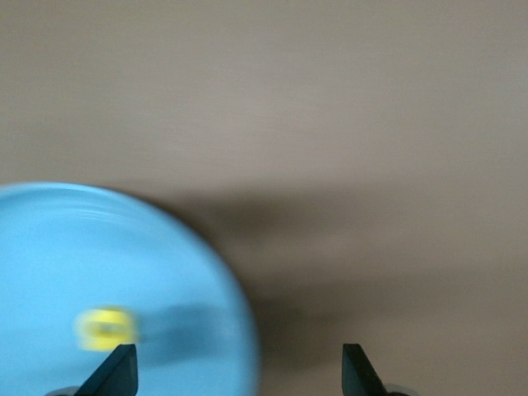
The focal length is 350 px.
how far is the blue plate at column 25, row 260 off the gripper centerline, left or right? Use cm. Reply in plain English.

Roughly 12.5 cm to the left for the blue plate at column 25, row 260.

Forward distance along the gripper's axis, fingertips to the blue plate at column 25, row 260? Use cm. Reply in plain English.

It's 3.5 cm.

